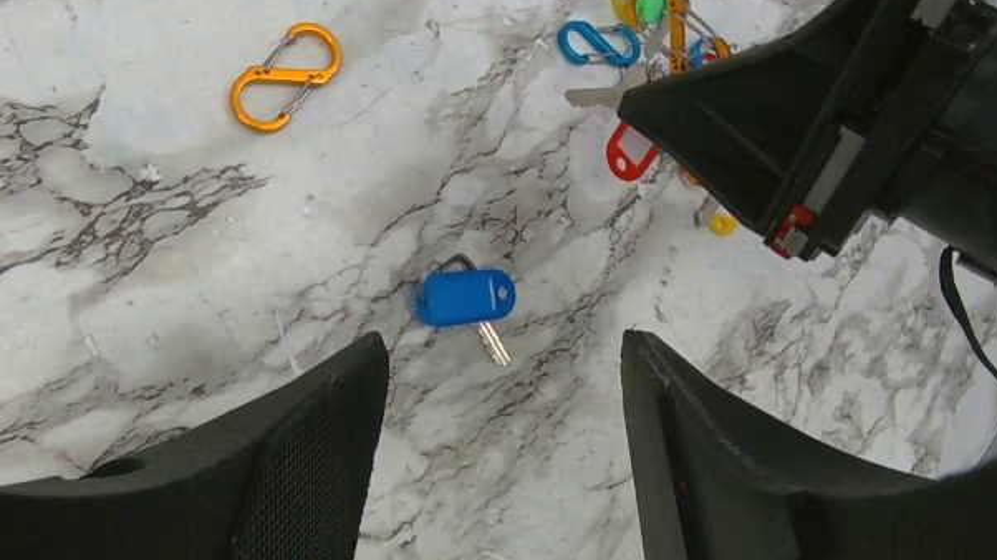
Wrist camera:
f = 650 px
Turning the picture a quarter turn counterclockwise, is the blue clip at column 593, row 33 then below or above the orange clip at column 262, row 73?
above

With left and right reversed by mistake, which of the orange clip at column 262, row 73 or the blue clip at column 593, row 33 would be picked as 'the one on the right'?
the orange clip

